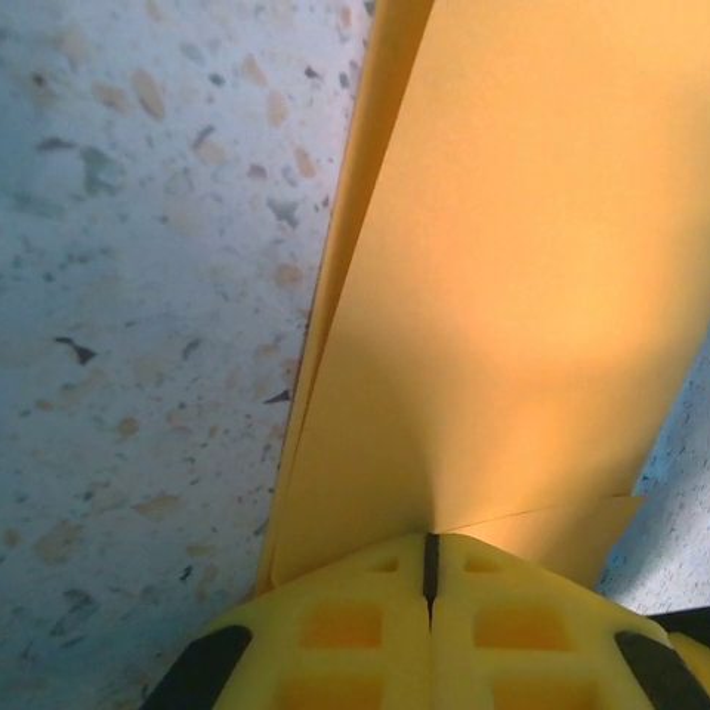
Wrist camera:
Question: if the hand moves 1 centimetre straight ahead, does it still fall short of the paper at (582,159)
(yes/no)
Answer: Yes.

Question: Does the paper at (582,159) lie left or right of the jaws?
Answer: It's right for the paper at (582,159).

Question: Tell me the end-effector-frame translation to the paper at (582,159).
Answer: Move 2.2 cm to the right, 6.0 cm up and 2.3 cm forward.

